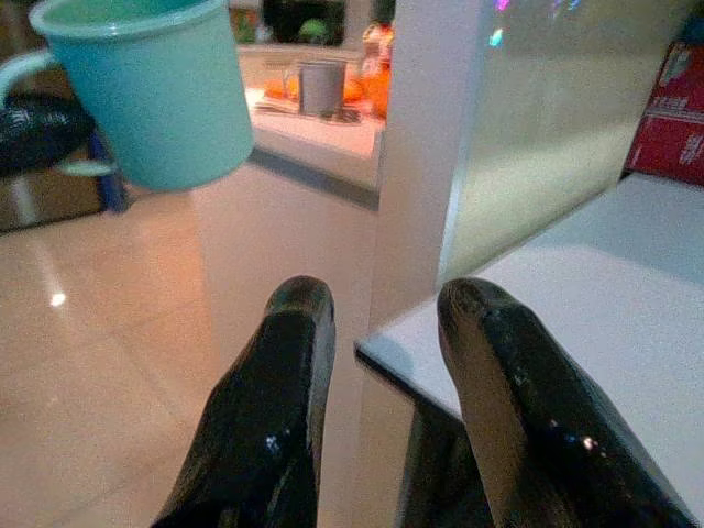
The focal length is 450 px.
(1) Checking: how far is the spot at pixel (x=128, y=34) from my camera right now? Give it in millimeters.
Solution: 174mm
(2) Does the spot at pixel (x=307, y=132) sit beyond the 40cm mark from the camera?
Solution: yes
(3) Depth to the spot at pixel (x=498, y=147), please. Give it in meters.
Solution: 0.418m
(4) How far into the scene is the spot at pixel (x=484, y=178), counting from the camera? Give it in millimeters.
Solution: 423mm
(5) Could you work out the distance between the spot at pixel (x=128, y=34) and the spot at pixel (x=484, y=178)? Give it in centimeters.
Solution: 32.9cm
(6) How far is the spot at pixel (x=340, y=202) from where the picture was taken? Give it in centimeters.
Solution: 54.4cm
